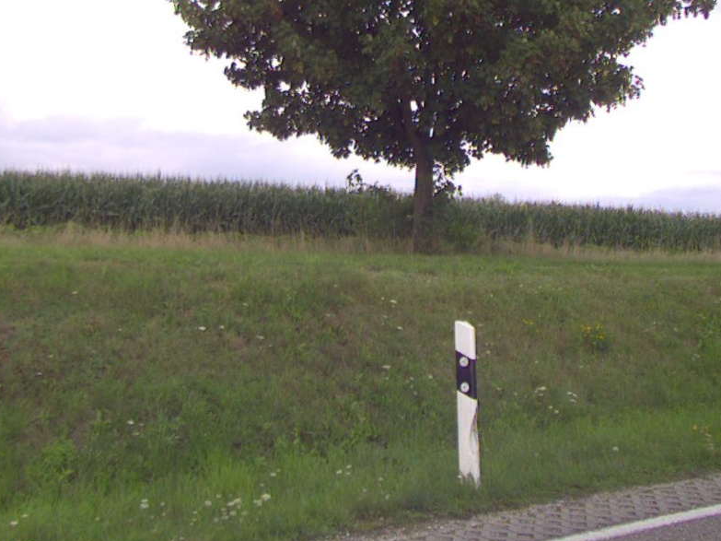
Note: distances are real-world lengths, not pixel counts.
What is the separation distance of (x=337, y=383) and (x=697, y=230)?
93.5ft

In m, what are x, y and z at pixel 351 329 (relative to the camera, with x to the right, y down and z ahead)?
(-0.10, 0.53, 8.62)

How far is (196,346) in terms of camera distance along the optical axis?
778 centimetres

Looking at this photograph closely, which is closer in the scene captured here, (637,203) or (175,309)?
(175,309)

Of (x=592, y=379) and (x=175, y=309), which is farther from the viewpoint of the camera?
(x=592, y=379)

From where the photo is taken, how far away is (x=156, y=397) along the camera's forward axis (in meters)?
6.97

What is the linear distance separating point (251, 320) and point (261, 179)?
2137 cm

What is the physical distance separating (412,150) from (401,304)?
9.83m

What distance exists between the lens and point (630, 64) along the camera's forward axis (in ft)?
52.3

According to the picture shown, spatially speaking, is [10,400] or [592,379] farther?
[592,379]

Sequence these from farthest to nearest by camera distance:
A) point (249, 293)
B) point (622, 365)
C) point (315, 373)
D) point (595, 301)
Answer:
point (595, 301) → point (622, 365) → point (249, 293) → point (315, 373)

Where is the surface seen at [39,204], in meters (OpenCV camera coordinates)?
(-8.82, -1.74, 24.58)

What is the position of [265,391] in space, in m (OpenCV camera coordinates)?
(-0.79, 0.95, 7.50)

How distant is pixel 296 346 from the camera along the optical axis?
26.8 feet

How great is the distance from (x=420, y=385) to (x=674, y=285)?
447 cm

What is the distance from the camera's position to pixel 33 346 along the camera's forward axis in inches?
278

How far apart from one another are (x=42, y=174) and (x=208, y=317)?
1984 centimetres

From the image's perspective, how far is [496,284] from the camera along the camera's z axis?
10054mm

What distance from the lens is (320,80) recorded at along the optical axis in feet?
52.7

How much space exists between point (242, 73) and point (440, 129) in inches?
179

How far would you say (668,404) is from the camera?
894cm

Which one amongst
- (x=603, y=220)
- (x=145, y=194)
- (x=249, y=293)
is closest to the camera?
(x=249, y=293)

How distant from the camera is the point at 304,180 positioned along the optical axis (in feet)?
103
